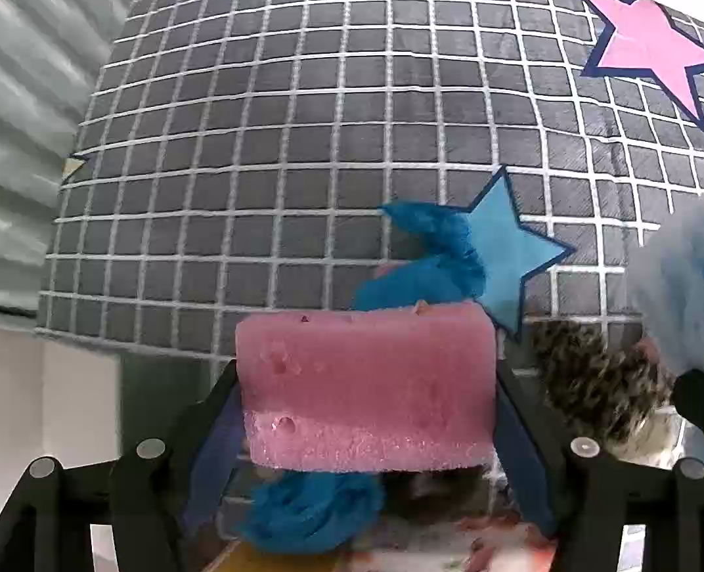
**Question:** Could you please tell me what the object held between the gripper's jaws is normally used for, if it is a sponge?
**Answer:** Cleaning or wiping surfaces.

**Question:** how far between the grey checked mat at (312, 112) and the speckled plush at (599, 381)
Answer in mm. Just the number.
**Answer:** 302

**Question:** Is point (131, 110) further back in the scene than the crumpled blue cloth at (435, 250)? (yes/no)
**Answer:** Yes

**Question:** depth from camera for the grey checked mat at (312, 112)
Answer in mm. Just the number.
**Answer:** 324

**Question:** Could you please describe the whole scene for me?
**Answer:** Two dark gripper jaws hold a pink, sponge-like block in the lower middle of the view. Behind it is a grey surface with white grid lines and colourful stars, with bright blue crumpled material nearby. On the right are a speckled brown furry item and something pale blue and fluffy, while a pale ridged surface shows at the upper left.

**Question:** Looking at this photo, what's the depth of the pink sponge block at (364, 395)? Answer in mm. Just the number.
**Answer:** 103

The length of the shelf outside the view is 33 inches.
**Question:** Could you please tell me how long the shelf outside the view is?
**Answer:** The shelf is 33 inches long.

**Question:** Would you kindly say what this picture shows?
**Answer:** A gripper is holding a pink, sponge-like block above a grey checked surface decorated with stars.

